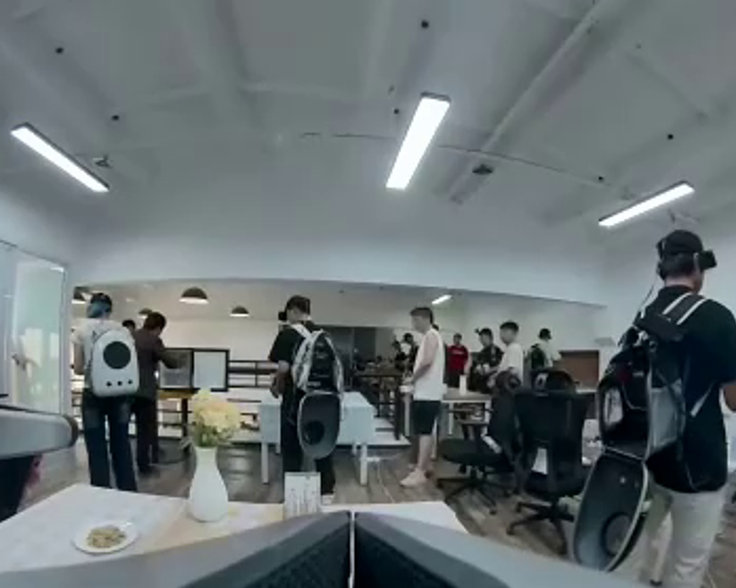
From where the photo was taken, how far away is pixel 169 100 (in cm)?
283.7

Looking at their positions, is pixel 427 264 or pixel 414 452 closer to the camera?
pixel 414 452

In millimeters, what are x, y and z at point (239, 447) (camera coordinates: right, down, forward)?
(-1641, 1899, 3524)

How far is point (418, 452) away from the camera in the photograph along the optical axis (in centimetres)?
309.3

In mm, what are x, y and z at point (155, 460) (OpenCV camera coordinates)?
(-2275, 1672, 2663)

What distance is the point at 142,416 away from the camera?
261.5cm

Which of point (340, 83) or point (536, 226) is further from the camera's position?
point (536, 226)

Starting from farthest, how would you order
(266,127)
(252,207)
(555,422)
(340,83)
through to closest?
(252,207), (266,127), (340,83), (555,422)

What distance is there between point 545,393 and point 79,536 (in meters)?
2.126

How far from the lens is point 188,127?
128.77 inches

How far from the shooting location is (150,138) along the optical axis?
129.26 inches

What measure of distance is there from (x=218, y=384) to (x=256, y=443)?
1.297 m

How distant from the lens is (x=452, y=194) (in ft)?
13.892

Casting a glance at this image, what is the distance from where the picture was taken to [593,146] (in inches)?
116.59

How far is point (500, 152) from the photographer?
341.1cm

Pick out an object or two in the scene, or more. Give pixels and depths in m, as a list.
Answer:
- holder [302, 498]: 0.693 m

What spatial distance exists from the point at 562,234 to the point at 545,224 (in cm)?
32.4

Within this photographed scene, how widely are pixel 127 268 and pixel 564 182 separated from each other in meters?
5.654
